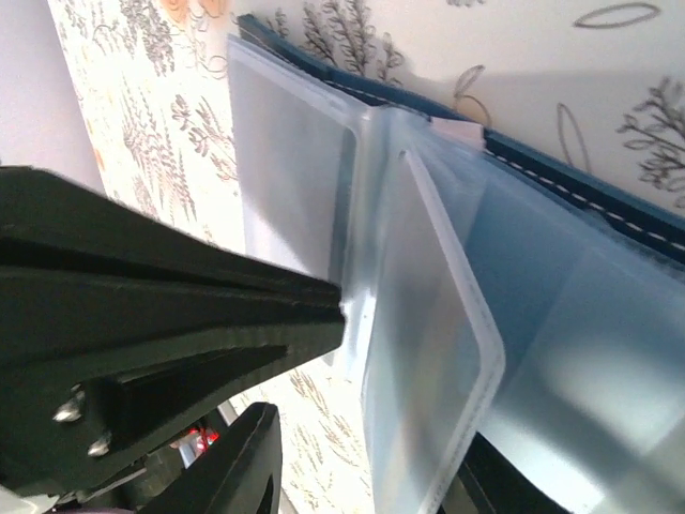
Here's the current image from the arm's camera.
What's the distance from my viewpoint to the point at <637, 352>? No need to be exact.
Somewhere near 7 centimetres.

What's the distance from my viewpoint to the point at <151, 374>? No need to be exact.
Somewhere near 12 centimetres.

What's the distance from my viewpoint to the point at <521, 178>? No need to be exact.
Somewhere near 8 centimetres.

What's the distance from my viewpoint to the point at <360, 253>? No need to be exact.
Somewhere near 12 centimetres.

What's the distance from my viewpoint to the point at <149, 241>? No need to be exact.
Somewhere near 10 centimetres.

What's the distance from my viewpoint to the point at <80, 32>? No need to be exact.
Somewhere near 37 centimetres.

